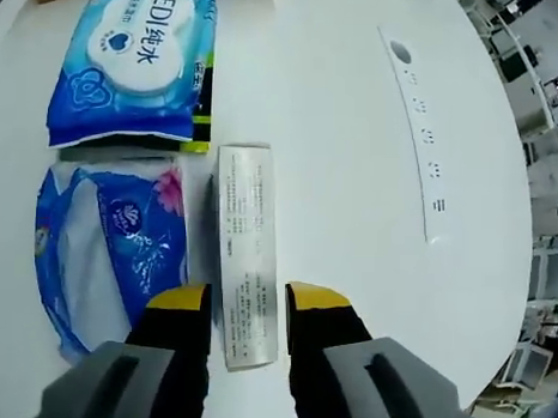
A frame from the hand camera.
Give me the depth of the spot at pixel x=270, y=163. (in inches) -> 5.1
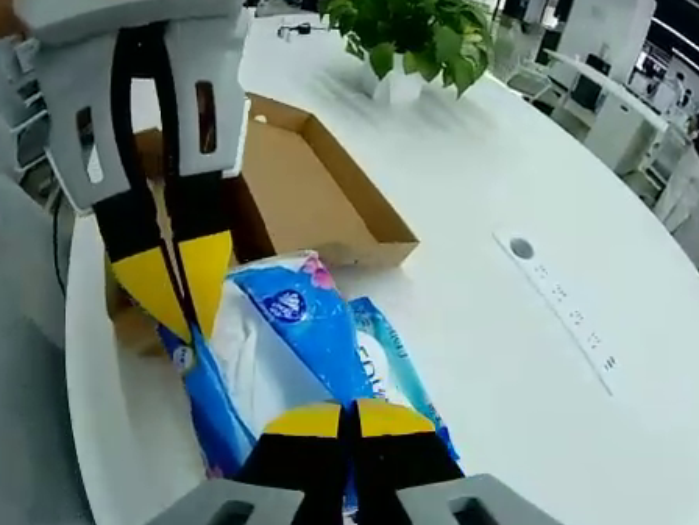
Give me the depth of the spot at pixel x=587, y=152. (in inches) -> 27.8
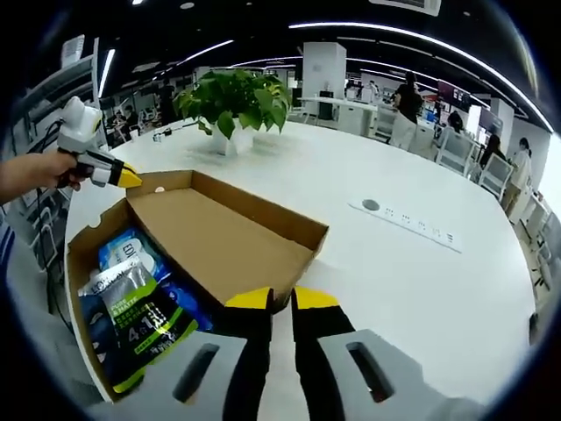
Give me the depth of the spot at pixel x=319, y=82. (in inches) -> 170.3
